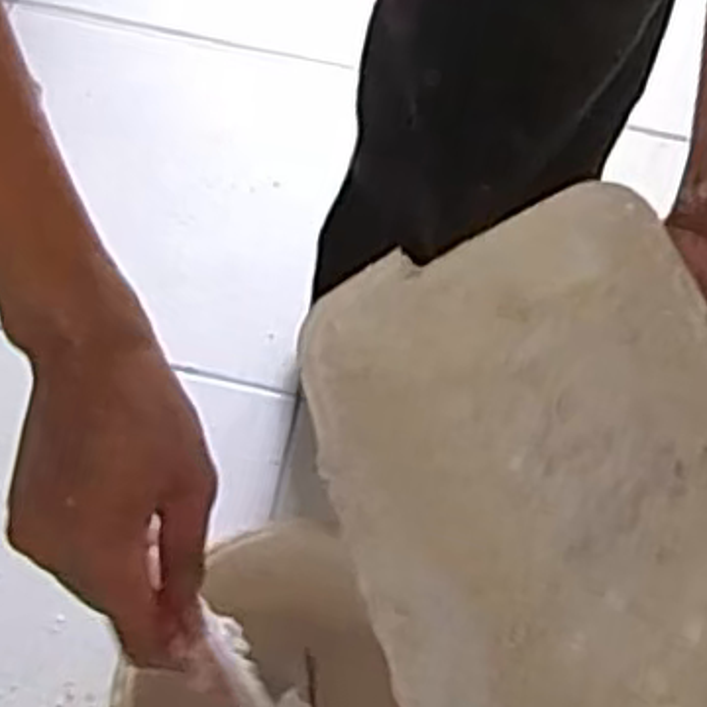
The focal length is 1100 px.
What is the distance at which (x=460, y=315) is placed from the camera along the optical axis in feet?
1.21

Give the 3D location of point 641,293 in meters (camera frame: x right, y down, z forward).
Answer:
(0.085, -0.017, 0.352)

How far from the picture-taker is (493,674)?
1.172 feet

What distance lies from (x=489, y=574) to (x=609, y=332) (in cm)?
8.7

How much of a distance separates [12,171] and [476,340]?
0.16 metres

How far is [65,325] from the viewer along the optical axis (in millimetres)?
377

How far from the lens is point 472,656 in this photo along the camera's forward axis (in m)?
0.35

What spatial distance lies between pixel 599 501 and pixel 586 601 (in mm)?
34

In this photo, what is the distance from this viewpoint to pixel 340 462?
1.156 feet

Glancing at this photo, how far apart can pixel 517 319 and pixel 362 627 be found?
29.9 centimetres

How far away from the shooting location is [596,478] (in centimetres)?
36.7

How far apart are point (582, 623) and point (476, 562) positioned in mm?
38

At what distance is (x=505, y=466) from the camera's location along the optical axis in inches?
14.95

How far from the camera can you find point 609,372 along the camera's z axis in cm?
36.4

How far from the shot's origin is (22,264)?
0.37 m

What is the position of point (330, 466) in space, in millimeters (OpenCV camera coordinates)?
(-8, 36, 351)

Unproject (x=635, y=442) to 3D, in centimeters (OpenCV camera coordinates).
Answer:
(8.6, 2.8, 36.0)

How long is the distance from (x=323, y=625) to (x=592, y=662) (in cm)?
27.4
